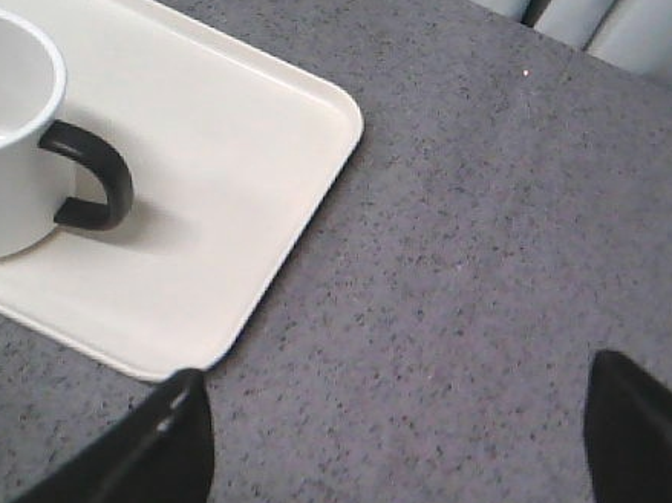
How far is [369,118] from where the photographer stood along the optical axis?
47.3cm

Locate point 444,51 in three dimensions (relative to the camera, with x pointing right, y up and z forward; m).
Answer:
(0.076, 0.141, 0.519)

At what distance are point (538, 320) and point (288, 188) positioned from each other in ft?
0.518

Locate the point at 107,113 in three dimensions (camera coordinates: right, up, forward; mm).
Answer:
(-129, 79, 438)

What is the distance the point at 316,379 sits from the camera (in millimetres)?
373

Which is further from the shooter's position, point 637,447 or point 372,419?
point 372,419

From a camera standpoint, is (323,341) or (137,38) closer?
(323,341)

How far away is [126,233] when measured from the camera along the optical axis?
1.306 ft

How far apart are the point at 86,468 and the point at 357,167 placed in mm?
373

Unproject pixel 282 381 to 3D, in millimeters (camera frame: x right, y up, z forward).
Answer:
(-25, -62, 370)

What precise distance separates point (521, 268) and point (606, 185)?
9.7cm

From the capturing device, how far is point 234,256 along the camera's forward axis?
0.401 m

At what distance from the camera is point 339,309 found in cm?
39.6

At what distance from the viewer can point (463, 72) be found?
51.0cm

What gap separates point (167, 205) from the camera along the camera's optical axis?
412mm

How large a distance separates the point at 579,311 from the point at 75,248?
0.889 ft

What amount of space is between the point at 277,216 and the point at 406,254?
0.245ft

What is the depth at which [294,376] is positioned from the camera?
0.372 m

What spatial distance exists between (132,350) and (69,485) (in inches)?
11.31

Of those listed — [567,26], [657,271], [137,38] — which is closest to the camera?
[657,271]

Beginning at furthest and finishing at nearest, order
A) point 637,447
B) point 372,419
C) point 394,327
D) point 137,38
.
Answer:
point 137,38, point 394,327, point 372,419, point 637,447

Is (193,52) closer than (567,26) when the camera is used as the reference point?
Yes

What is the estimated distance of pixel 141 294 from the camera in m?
0.381
